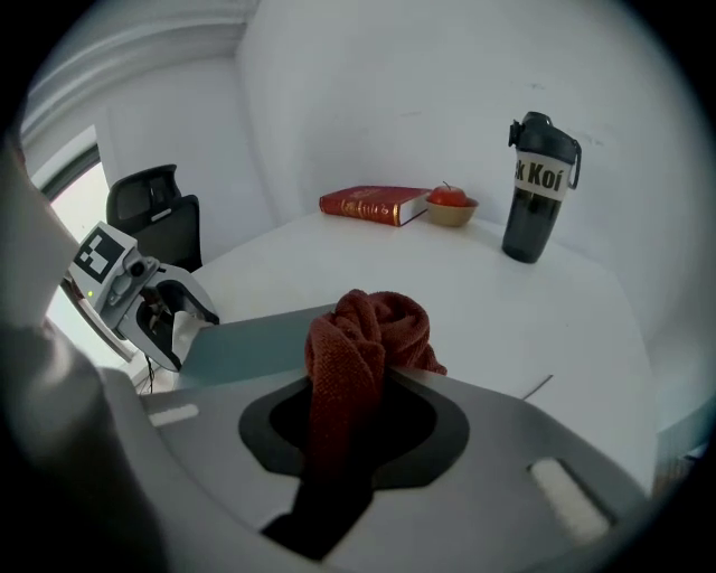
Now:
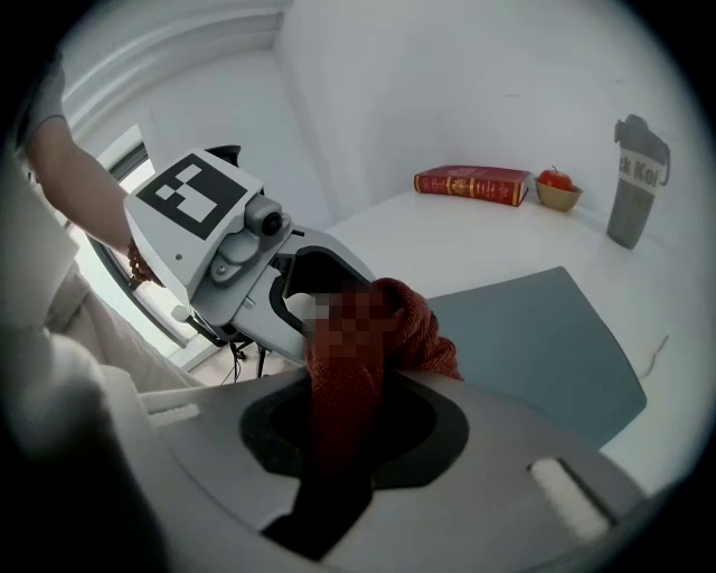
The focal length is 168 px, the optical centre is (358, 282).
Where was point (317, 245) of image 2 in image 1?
[171, 279]
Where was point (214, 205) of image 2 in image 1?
[106, 262]
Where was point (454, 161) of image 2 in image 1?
[365, 181]
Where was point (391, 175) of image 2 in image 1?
[317, 192]
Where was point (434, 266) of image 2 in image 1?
[270, 292]
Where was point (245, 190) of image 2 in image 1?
[124, 249]
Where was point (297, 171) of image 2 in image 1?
[240, 182]
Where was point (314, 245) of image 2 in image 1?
[169, 279]
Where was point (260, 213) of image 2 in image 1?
[130, 263]
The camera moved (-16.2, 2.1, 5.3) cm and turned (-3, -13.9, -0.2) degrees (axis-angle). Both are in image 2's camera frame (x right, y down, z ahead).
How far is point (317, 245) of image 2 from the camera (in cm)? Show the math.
In image 1: (171, 279)
Lens distortion: too large to triangulate
Depth by eye ≈ 15.1 cm
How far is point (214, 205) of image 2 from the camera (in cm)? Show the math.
In image 1: (106, 262)
Lens distortion: too large to triangulate
Depth by eye ≈ 8.2 cm
